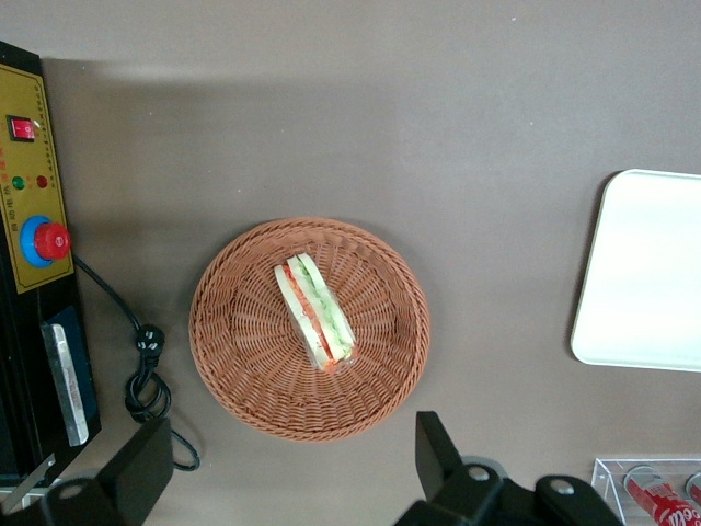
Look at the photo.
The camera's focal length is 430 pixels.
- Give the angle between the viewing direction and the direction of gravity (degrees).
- 13 degrees
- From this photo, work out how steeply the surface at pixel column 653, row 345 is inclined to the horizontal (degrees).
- 1 degree
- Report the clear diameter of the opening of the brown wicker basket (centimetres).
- 27.3 centimetres
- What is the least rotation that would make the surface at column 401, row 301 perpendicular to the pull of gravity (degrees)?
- 62 degrees
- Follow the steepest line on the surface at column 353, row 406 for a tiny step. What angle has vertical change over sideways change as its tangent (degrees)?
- 57 degrees
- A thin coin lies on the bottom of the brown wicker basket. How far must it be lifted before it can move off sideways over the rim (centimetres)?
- 4.5 centimetres
